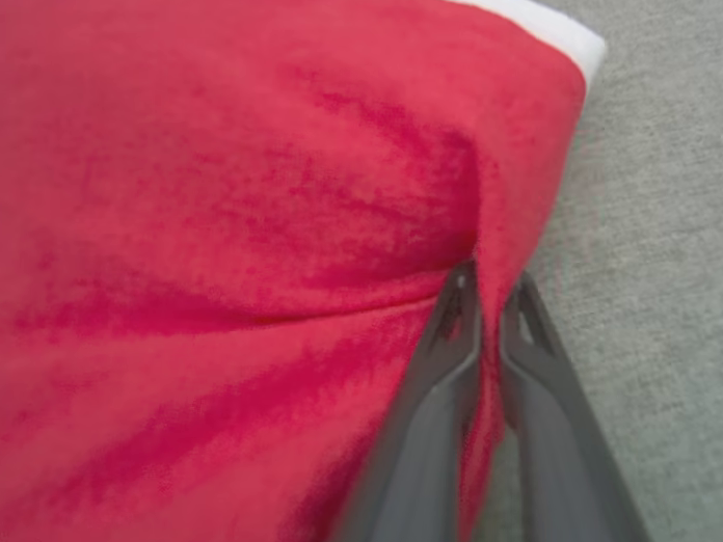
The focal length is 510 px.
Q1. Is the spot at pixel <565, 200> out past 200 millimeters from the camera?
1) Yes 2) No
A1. 2) No

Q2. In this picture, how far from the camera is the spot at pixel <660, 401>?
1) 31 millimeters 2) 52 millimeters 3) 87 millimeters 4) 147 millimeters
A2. 3) 87 millimeters

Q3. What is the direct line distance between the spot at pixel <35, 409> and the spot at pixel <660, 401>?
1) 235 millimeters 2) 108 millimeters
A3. 2) 108 millimeters

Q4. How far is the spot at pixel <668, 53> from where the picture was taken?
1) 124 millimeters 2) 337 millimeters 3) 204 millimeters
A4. 1) 124 millimeters

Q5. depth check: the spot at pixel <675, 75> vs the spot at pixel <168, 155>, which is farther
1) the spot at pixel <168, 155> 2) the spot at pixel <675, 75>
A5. 2) the spot at pixel <675, 75>

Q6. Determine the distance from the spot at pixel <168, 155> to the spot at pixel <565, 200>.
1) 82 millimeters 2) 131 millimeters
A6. 1) 82 millimeters

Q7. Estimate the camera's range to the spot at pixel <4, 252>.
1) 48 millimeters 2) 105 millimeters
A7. 2) 105 millimeters

